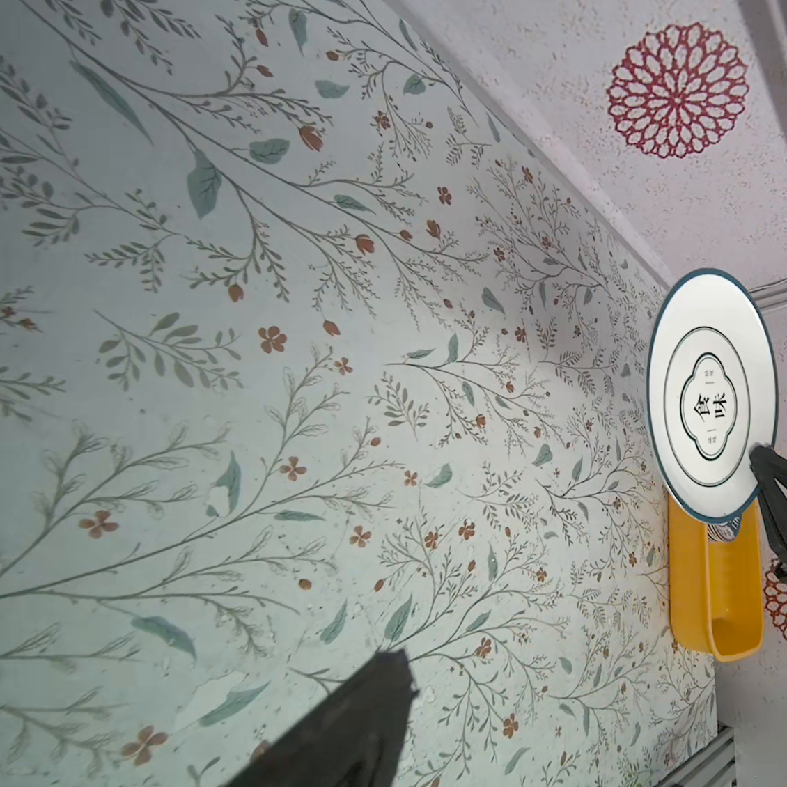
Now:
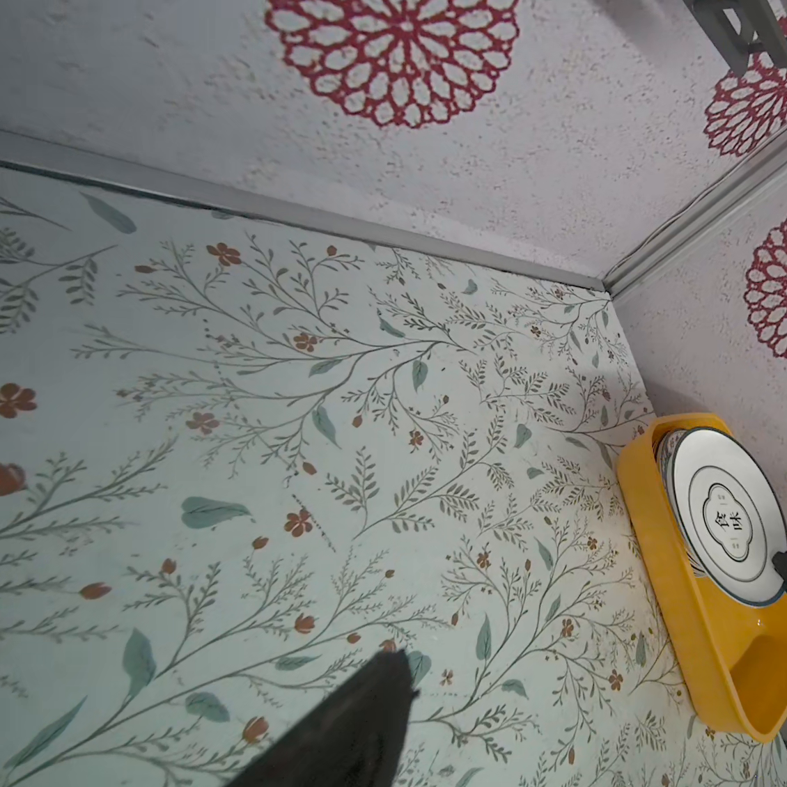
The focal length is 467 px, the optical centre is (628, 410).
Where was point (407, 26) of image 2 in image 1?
[677, 100]
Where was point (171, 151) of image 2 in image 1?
[518, 108]
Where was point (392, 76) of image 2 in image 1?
[652, 121]
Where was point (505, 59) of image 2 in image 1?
[716, 138]
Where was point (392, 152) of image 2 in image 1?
[622, 161]
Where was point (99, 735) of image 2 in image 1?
[430, 371]
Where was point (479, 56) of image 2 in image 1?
[704, 131]
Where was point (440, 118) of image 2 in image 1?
[661, 154]
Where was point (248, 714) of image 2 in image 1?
[477, 412]
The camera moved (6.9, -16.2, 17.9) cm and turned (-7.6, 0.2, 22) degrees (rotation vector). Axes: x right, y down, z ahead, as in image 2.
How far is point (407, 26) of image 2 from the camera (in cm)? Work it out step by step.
In image 1: (677, 100)
Lens distortion: small, but non-square pixels can throw off triangulation
Depth by eye ≈ 34.1 cm
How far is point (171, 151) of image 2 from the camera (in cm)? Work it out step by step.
In image 1: (518, 108)
Lens distortion: small, but non-square pixels can throw off triangulation
Depth by eye ≈ 34.5 cm
